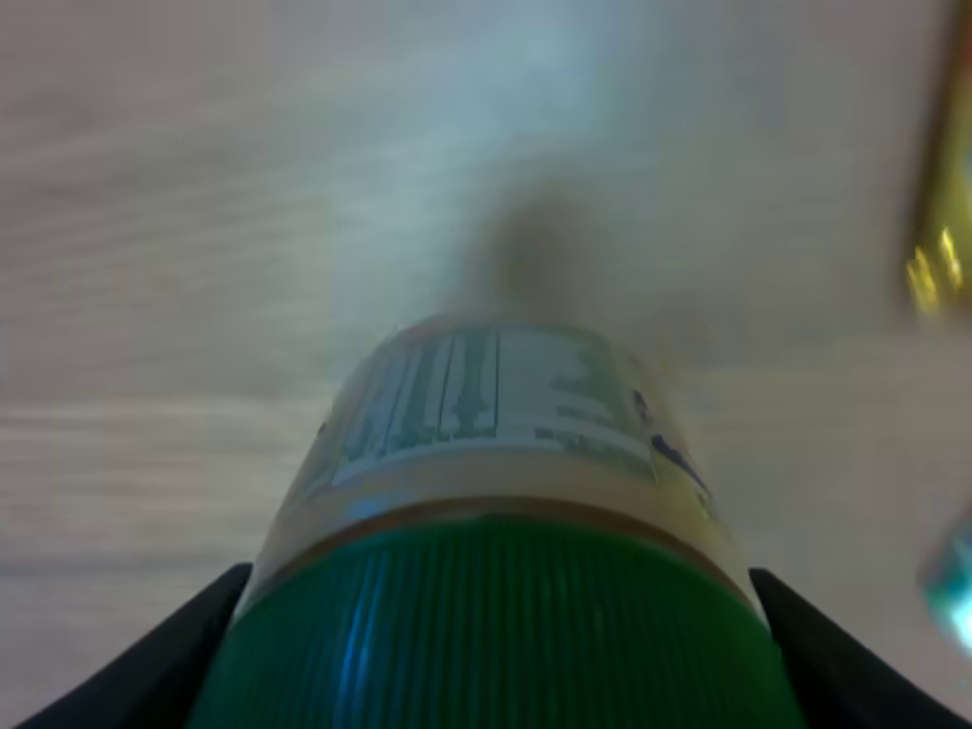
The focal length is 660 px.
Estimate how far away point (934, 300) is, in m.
0.26
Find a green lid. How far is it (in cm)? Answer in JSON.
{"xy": [501, 620], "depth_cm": 5.9}
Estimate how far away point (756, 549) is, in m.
0.29
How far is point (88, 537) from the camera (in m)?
0.29
